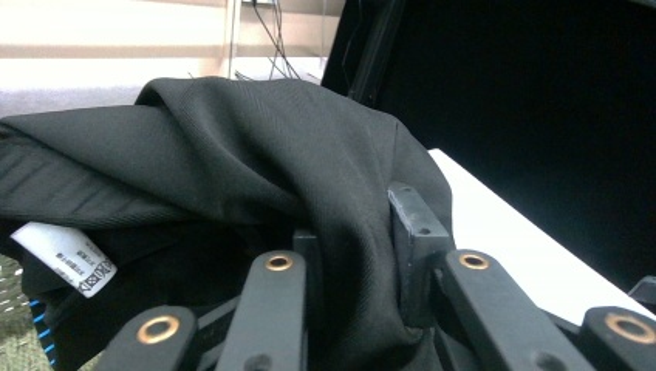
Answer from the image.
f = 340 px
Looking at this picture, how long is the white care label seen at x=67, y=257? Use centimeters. Approx. 2.8 centimeters
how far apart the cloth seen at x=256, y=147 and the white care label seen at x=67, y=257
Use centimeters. Approx. 6.4 centimeters
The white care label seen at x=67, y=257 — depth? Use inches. Approx. 3.8 inches
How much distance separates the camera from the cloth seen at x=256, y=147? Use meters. Approx. 0.091 meters
